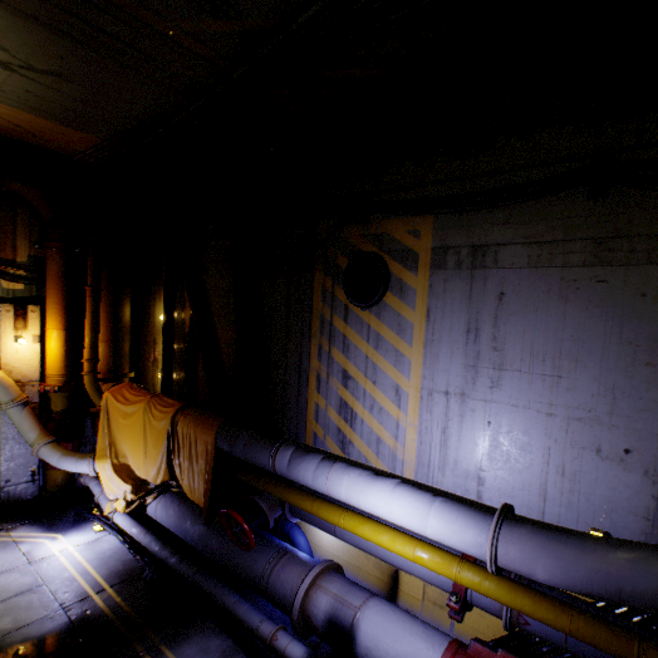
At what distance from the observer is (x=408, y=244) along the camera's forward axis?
5.51 meters

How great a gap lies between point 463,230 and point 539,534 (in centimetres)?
346

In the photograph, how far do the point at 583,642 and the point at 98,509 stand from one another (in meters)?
8.63

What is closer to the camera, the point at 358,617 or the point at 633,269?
the point at 633,269

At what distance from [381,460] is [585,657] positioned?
303 centimetres

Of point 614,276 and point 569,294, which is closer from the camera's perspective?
point 614,276

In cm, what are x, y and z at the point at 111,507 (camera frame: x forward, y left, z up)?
(775, 410, -341)

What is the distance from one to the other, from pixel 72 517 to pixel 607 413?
9.24m

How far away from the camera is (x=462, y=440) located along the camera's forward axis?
4933mm

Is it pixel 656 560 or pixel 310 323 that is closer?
pixel 656 560

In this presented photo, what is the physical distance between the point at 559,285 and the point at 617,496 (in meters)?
2.26

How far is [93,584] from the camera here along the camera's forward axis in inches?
239

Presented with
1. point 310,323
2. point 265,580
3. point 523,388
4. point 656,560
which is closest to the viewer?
point 656,560

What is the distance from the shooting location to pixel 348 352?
6169 millimetres

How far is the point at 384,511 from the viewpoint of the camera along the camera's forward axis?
426 cm

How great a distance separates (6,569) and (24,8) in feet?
24.5

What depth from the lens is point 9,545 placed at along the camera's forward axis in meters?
7.00

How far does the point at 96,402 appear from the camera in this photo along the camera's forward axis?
28.7ft

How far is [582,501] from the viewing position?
4.04 m

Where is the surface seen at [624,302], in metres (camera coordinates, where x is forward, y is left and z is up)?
(3.86, -2.98, 0.27)

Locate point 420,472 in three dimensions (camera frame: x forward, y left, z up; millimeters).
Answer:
(5316, -1256, -1965)

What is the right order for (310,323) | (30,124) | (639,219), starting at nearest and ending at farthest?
(639,219) < (310,323) < (30,124)

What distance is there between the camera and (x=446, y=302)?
5124 millimetres
